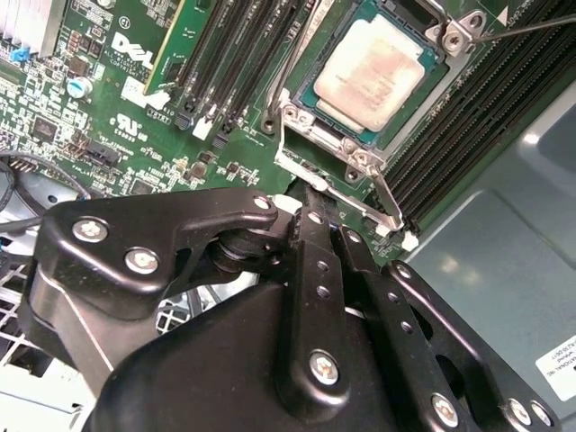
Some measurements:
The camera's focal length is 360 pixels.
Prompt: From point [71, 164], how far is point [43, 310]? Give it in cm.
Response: They're about 16.0 centimetres apart.

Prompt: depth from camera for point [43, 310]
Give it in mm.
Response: Point [43, 310] sits about 70 millimetres away.

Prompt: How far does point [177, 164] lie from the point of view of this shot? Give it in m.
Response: I'd estimate 0.203 metres.

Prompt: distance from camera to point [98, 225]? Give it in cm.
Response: Somewhere near 7.2 centimetres.

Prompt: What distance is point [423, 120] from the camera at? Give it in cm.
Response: It's about 18.9 centimetres away.

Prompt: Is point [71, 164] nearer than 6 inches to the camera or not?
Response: Nope.

